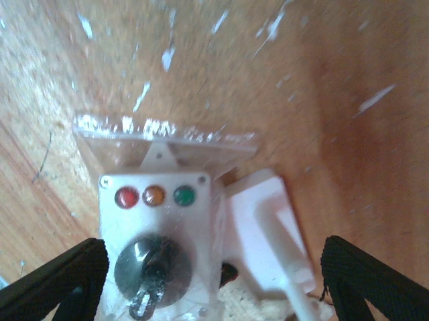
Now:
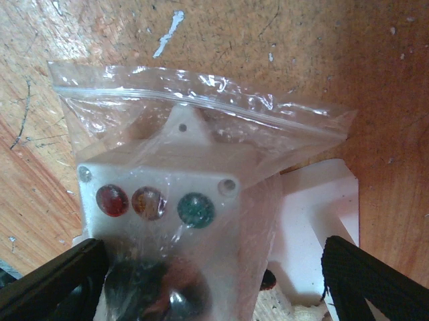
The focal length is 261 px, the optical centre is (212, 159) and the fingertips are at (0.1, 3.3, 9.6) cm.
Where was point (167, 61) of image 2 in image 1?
[142, 113]
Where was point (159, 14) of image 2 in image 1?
[135, 85]
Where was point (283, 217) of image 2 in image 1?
[232, 215]
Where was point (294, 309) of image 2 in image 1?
[260, 302]
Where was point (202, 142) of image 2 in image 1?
[173, 164]
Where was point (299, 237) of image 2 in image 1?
[249, 232]
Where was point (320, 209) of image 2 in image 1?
[259, 206]
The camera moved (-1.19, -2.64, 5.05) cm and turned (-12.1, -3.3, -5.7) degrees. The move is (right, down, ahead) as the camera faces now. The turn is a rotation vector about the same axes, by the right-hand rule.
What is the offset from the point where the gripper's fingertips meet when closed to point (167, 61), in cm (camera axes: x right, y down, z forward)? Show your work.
In image 1: (142, 113)
Lens distortion: small
Corrected for the turn = (142, 113) rotated by (12.1, 3.3, 5.7) degrees = (162, 48)
Shift in y = 48 - 61 = -13 px
Pixels from centre = 48 - 159 = -111 px
Depth = (focal length * move down - pixels from centre * move ahead) / shift = (261 * (-2.64) - (-111) * 5.05) / (-13) = (-689.04 - (-560.55)) / (-13) = -128.49 / (-13) = 9.9 cm
Right of the camera = (x - centre x) * depth / focal length = (167 - 212) * 9.9 / 261 = -1.7 cm
Down from the camera = (y - centre y) * depth / focal length = (61 - 159) * 9.9 / 261 = -3.7 cm
From the fingertips = (right, down, depth) - fingertips = (-1.7, -3.7, 9.9) - (0.1, 3.3, 9.6) = (-1.8, -7.0, 0.3) cm
Would the fingertips close on that exact spot? no
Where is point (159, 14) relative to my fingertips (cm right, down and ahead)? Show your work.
In image 1: (135, 85)
Lens distortion: small
Corrected for the turn = (135, 85) rotated by (12.1, 3.3, 5.7) degrees = (156, 15)
Shift in x = 156 - 159 = -3 px, too small to triangulate
Depth by eye ~ 9.1 cm
Right of the camera = (x - centre x) * depth / focal length = (159 - 212) * 9.1 / 261 = -1.8 cm
Down from the camera = (y - centre y) * depth / focal length = (14 - 159) * 9.1 / 261 = -5.1 cm
From the fingertips = (right, down, depth) - fingertips = (-1.8, -5.1, 9.1) - (0.1, 3.3, 9.6) = (-1.9, -8.4, -0.5) cm
Would the fingertips close on that exact spot? no
